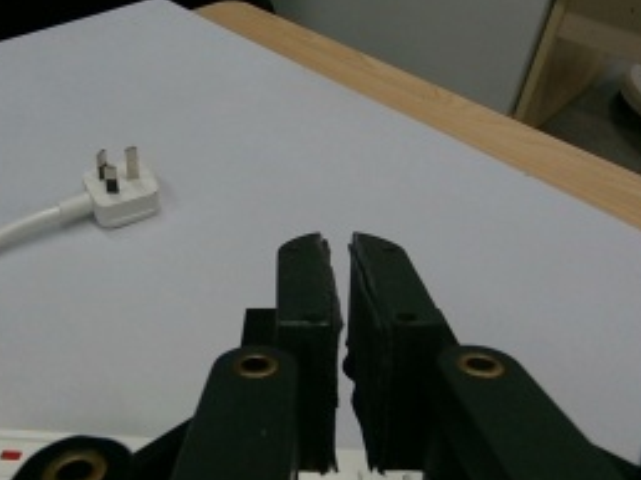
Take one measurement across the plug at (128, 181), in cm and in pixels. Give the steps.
Actual size ≈ 3.5 cm
Edges: (90, 195), (152, 174)
Size in pixels = sqrt((152 - 90)^2 + (195 - 174)^2) = 65 px
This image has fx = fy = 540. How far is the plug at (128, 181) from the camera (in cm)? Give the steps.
Distance from the camera = focal length * actual size / size in pixels = 540 * 3.5 / 65 = 29.1 cm
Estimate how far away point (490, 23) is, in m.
1.319
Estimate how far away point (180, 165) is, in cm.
34.2
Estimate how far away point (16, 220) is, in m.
0.297
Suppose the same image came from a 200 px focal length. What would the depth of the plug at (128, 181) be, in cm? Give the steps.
Distance from the camera = focal length * actual size / size in pixels = 200 * 3.5 / 65 = 10.8 cm
